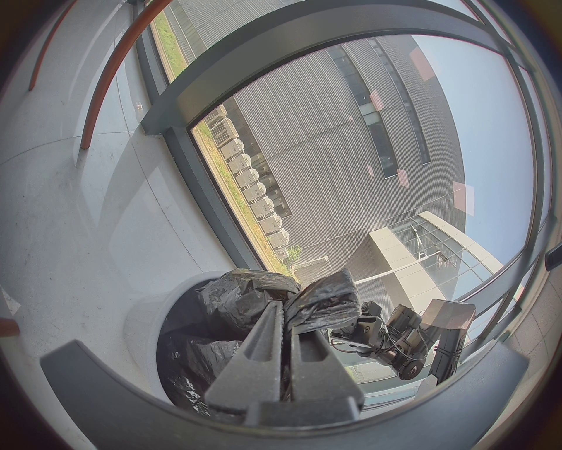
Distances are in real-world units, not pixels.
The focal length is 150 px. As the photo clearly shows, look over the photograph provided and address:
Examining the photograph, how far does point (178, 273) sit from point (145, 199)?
0.225 metres

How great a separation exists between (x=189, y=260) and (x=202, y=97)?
50.9 cm

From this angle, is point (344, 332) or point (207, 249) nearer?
point (344, 332)

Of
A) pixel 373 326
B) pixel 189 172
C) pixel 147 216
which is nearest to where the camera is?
pixel 373 326

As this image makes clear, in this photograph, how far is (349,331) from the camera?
0.702 feet

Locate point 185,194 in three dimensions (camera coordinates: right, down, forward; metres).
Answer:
(-0.329, -0.104, 0.462)

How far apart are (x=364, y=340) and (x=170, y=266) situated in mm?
459

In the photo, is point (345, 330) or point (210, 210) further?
point (210, 210)

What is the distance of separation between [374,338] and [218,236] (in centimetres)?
53.9

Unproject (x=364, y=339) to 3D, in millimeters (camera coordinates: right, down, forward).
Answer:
(130, 179, 184)

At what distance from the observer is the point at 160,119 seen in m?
0.331

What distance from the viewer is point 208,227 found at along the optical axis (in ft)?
1.705

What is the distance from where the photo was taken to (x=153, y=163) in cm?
36.8

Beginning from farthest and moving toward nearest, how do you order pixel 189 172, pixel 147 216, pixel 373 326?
pixel 189 172 > pixel 147 216 > pixel 373 326

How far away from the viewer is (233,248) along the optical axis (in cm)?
55.0

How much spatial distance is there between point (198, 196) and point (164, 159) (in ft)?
0.577

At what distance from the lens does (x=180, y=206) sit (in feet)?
1.414

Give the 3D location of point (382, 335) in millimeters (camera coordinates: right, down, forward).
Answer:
(183, 200, 205)

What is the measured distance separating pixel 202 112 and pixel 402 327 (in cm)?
81.9

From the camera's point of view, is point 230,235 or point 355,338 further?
point 230,235

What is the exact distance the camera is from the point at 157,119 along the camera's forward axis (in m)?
0.325

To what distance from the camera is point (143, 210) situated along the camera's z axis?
12.36 inches

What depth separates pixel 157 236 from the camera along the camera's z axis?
335mm
